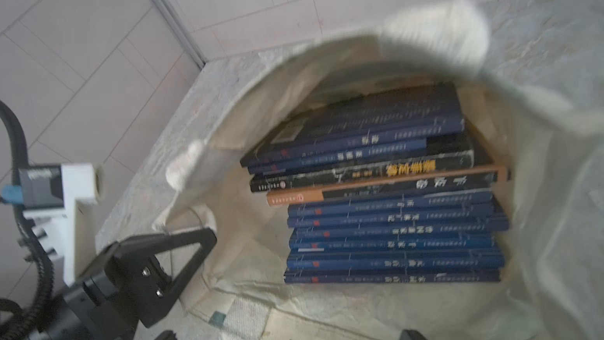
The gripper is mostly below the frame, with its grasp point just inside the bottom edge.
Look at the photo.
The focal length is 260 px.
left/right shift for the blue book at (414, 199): right 11 cm
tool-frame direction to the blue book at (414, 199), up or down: down
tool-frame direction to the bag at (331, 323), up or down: down
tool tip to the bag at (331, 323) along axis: 9 cm
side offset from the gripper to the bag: right 3 cm
